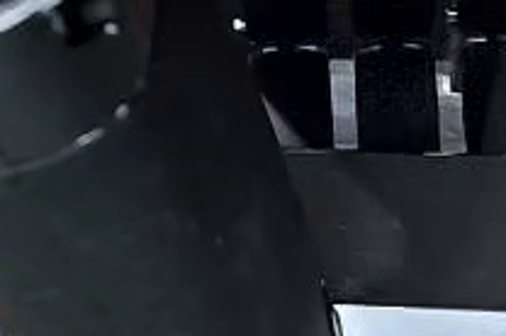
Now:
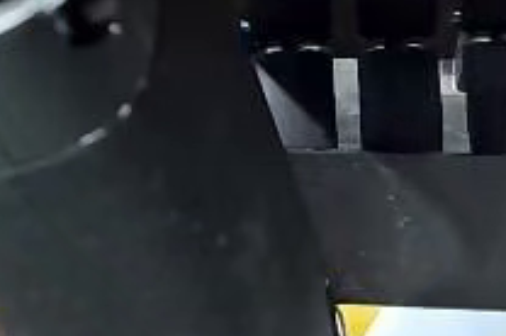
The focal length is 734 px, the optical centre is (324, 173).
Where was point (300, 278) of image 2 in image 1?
on the gripper
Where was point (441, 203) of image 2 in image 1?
moved
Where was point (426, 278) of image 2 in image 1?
on the gripper
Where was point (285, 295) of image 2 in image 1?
on the gripper
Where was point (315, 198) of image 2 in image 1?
on the gripper
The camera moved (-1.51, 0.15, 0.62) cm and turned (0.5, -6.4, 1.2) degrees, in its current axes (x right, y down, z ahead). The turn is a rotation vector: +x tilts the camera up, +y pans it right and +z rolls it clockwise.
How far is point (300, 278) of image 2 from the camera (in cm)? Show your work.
Same point in image 1: it moves with the camera, so can't triangulate
Depth ≈ 7.3 cm
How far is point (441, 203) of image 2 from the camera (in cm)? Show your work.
Same point in image 1: it moved, so can't triangulate
Depth ≈ 8.8 cm
